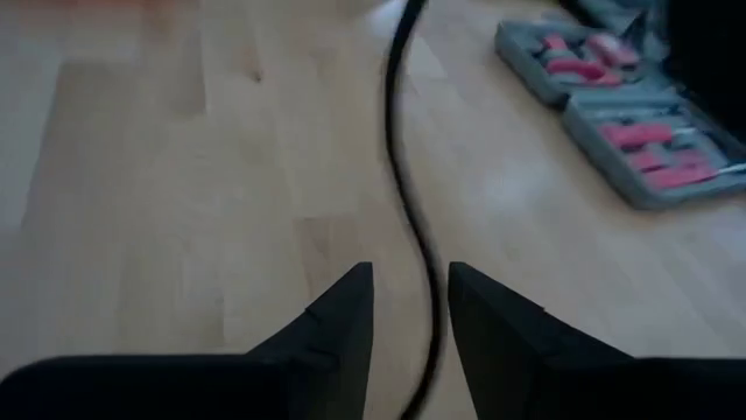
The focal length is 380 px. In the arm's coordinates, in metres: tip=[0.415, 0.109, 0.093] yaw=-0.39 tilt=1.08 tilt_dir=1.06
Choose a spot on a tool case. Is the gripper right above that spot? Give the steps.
Tool case: at (667, 156)
Spot straight below the gripper: (355, 376)
Gap right in the image: about 0.279 m
Gap up in the image: about 0.207 m
Image right, in the arm's axes = (cos(yaw), sin(yaw)) = (cos(-0.39), sin(-0.39)) = (0.925, -0.380)
Image up, in the arm's axes = (-sin(yaw), cos(yaw)) = (0.380, 0.925)
Move = gap right * image right + gap up * image up = 0.279 * (0.925, -0.380) + 0.207 * (0.380, 0.925) = (0.337, 0.085) m
Target = tip + move = (0.415, 0.109) + (0.337, 0.085) = (0.752, 0.194) m
Distance to move = sqrt(0.337^2 + 0.085^2) = 0.348 m
Lined up (within 0.02 m)? 0.348 >= 0.02, so no
